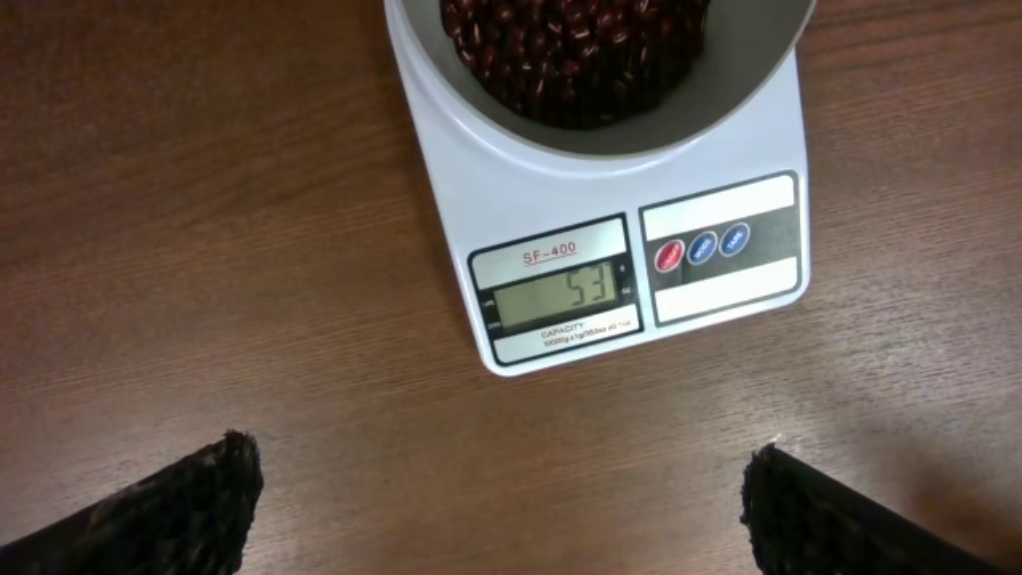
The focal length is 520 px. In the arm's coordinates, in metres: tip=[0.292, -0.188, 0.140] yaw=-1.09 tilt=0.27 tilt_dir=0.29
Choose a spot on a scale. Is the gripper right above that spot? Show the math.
Scale: pixel (626, 229)
Spot straight below the gripper: (494, 310)
Offset right in the image ≈ 0.055 m
Offset up in the image ≈ 0.037 m
Image right, in the arm's axes = (cos(yaw), sin(yaw)) = (cos(-1.09), sin(-1.09)) = (0.462, -0.887)
Image up, in the arm's axes = (-sin(yaw), cos(yaw)) = (0.887, 0.462)
Move = offset right · image right + offset up · image up = 0.055 · (0.462, -0.887) + 0.037 · (0.887, 0.462) = (0.058, -0.032) m
New position = tip + move = (0.292, -0.188) + (0.058, -0.032) = (0.350, -0.220) m
Distance to move = √(0.058² + (-0.032)²) = 0.066 m
Lined up (within 0.02 m)? 0.066 ≥ 0.02, so no
